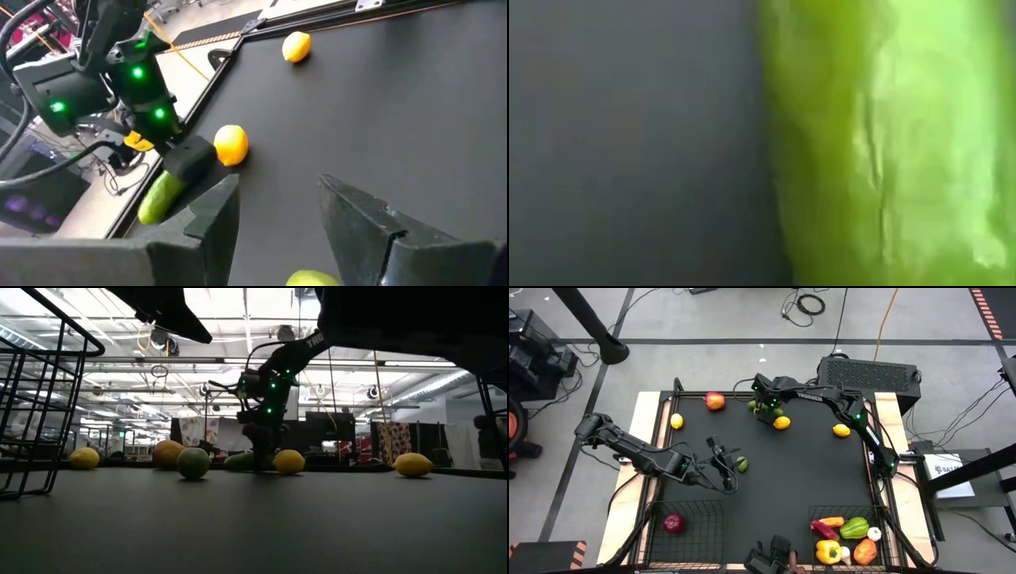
Prompt: distance from camera to the surface at (637,205) in inches?
Response: 4.9

Prompt: How far does the surface at (716,8) lie from the point of view of this shot in inches?
Response: 5.0

Prompt: Where along the depth axis is the green cucumber @ (902,217), counting from the camera in inches?
Response: 3.5

Prompt: Need the closer of the surface at (817,25) and the surface at (738,14) to the camera.
Response: surface at (817,25)

Prompt: Quick one: depth of the surface at (622,6) in inches?
Response: 5.0

Prompt: What distance is there between the surface at (689,117) and the green cucumber @ (902,217) in inches?
Response: 2.1

Prompt: I want to know how far the surface at (738,14) is from the surface at (817,25). In inches, please.
Response: 1.4

